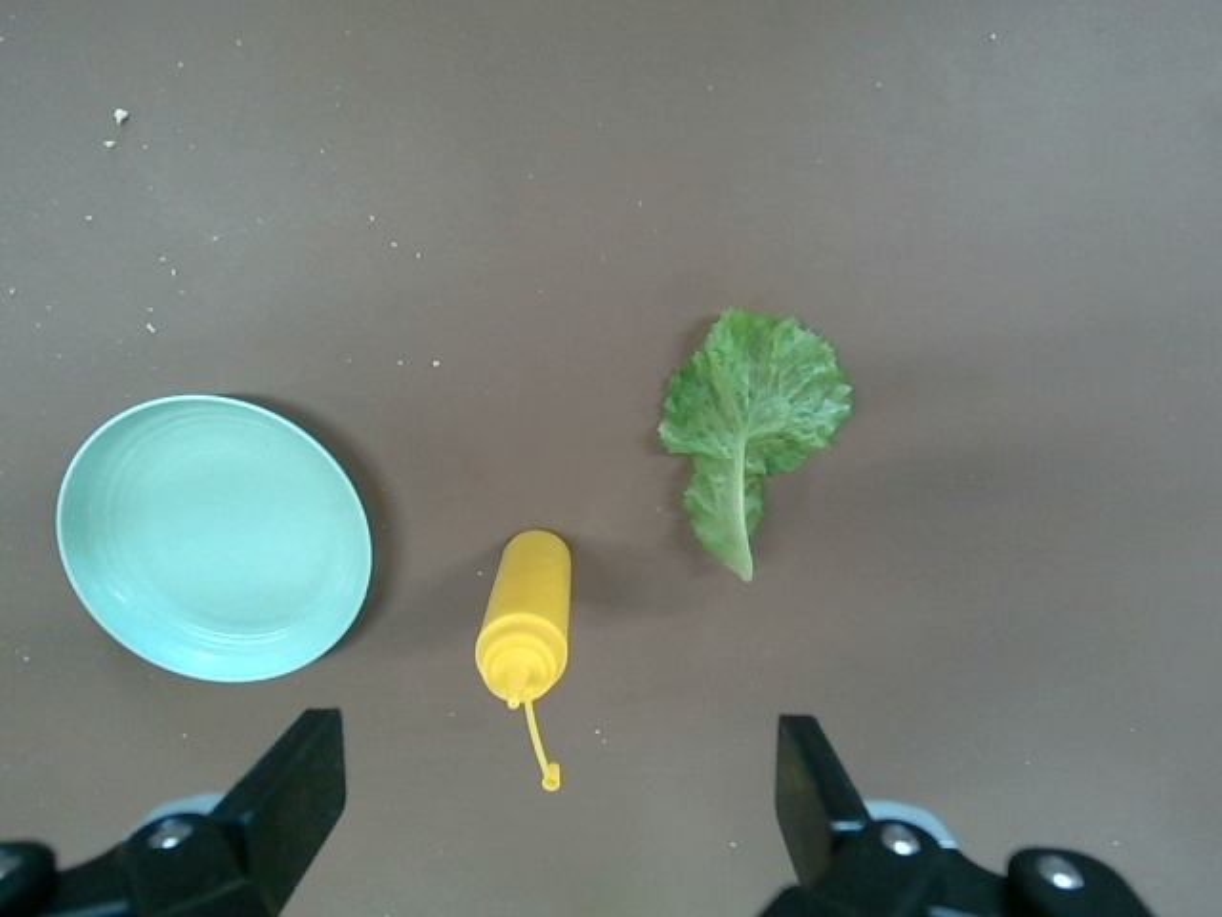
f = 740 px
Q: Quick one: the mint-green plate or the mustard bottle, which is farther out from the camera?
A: The mint-green plate
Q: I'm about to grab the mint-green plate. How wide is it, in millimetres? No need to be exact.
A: 197 mm
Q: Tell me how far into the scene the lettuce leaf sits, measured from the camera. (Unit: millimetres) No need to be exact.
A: 473 mm
